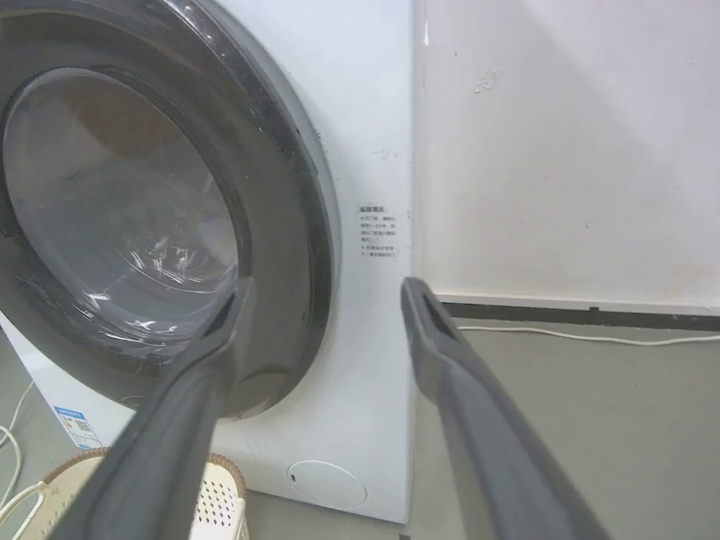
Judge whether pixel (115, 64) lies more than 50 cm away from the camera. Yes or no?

no

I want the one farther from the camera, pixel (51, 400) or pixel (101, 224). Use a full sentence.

Looking at pixel (51, 400) and pixel (101, 224), the one further back is pixel (51, 400).

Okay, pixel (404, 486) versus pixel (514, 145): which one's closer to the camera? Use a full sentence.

Between pixel (404, 486) and pixel (514, 145), the one more in the foreground is pixel (404, 486).

